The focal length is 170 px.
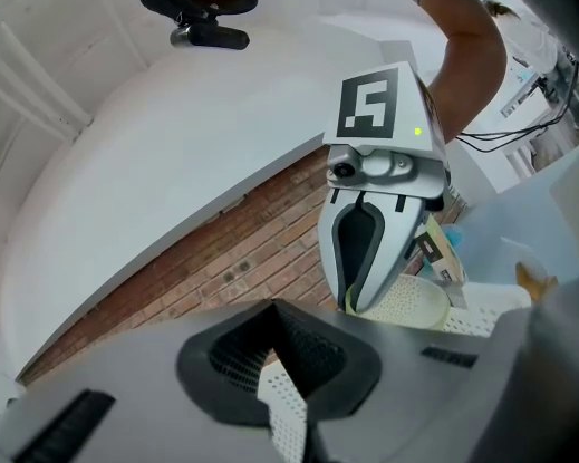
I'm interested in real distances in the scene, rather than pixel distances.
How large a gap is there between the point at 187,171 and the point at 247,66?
762mm

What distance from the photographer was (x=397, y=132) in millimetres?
87

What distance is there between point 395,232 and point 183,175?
2.195ft

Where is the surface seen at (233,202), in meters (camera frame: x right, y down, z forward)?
(-0.224, -0.117, 0.647)

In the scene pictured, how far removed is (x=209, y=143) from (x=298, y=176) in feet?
1.28

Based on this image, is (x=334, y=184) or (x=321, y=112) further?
(x=321, y=112)

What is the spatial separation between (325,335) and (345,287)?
79 millimetres

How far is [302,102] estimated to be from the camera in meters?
0.62

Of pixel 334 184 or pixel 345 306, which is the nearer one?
pixel 345 306

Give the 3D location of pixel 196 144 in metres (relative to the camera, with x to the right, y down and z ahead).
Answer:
(-0.371, -0.352, 0.568)

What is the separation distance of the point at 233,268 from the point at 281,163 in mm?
429

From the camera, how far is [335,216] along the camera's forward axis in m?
0.16

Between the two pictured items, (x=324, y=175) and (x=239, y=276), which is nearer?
(x=239, y=276)

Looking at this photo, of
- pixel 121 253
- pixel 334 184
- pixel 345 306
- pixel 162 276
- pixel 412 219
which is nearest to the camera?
pixel 412 219

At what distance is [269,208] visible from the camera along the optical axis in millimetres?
646

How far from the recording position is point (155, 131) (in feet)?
1.94

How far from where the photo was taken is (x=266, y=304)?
102 mm

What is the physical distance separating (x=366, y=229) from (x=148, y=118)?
1.12m

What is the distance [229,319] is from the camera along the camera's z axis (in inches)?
3.04

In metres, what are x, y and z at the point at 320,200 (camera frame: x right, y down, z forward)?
(0.125, -0.123, 0.657)

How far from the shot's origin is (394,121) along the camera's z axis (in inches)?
3.43

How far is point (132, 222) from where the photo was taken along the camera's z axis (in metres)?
0.50

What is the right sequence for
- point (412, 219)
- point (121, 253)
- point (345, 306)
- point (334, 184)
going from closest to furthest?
point (412, 219)
point (345, 306)
point (334, 184)
point (121, 253)
